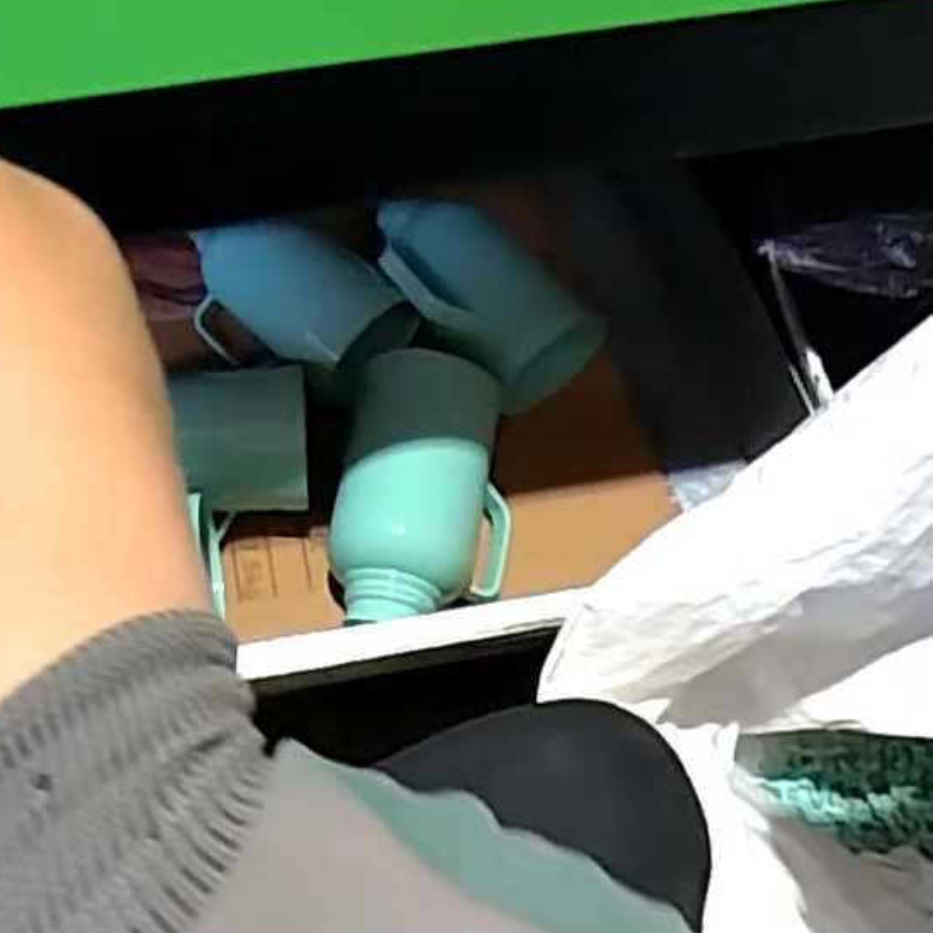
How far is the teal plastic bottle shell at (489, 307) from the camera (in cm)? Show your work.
Edge pixels: (386, 202), (556, 394)
Actual size ≈ 24.3 cm
Size in the image = √((556 − 386)² + (394 − 202)²) = 256 px
Focal length ≈ 1120 px
Distance from the camera = focal length × actual size ÷ size in the image = 1120 × 24.3 ÷ 256 = 106.3 cm
